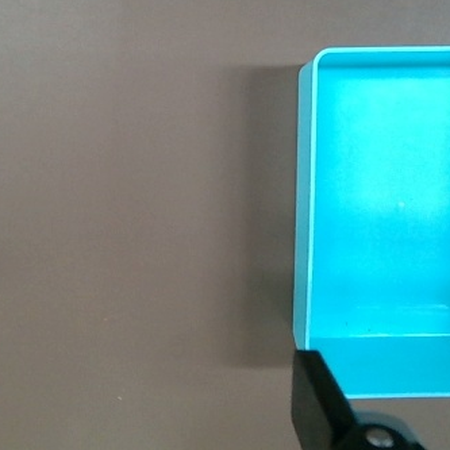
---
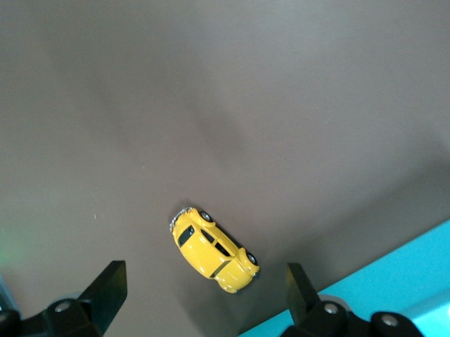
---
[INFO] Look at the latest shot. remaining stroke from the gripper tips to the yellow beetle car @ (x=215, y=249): 11.2 cm
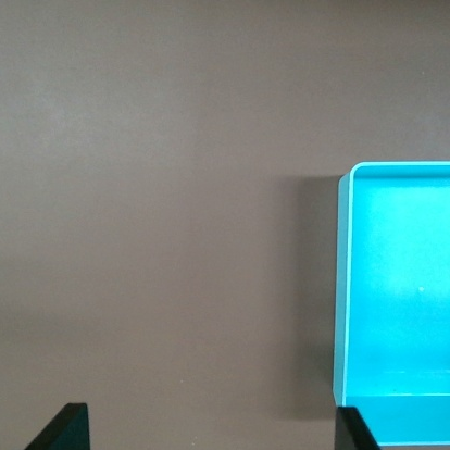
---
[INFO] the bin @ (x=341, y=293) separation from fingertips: 36.0 cm
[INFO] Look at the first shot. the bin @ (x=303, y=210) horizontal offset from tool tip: 13.3 cm to the right
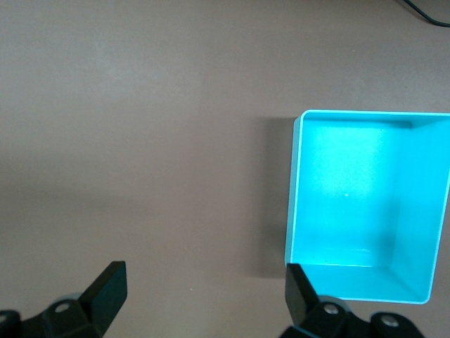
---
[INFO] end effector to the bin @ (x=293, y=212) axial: 29.6 cm
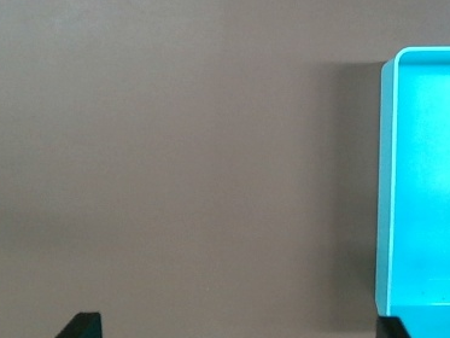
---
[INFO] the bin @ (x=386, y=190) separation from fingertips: 35.5 cm
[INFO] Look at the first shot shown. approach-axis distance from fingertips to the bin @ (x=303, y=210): 33.8 cm
